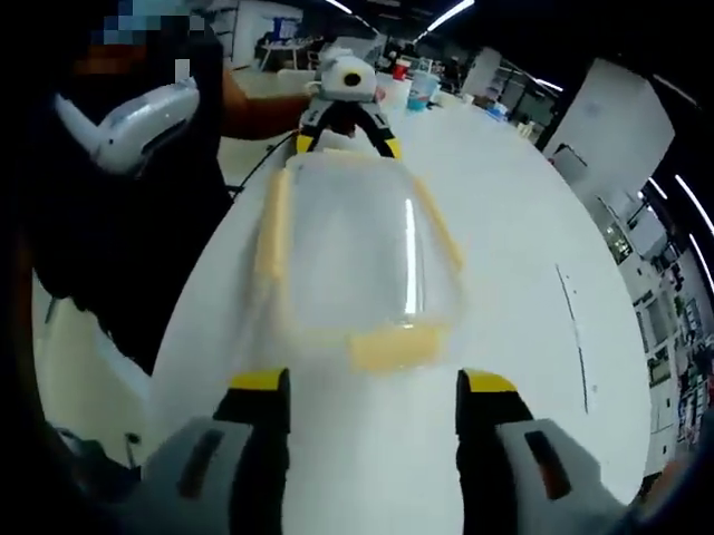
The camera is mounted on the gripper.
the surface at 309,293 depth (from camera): 22.7 centimeters
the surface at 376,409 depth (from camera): 17.9 centimeters
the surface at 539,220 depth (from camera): 45.6 centimeters
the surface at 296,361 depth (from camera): 18.8 centimeters
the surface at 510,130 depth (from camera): 112.8 centimeters
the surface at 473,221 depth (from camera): 36.4 centimeters
